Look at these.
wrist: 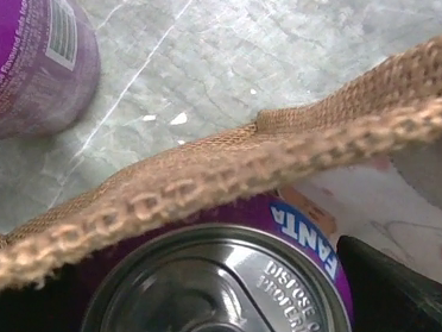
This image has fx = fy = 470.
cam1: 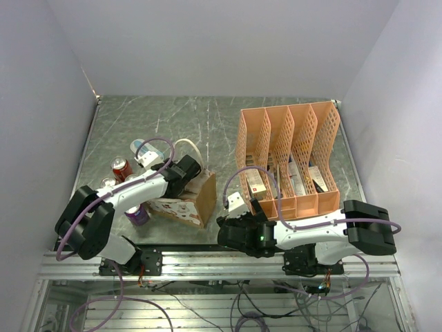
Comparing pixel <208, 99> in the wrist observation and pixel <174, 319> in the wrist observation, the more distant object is pixel <208, 99> in the wrist observation.
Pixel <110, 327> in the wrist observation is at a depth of eighty-nine millimetres.
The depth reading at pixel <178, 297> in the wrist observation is eighty-eight millimetres.
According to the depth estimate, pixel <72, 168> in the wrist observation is one hundred ninety-five millimetres from the camera.
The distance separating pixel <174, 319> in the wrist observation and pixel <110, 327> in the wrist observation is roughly thirteen millimetres.
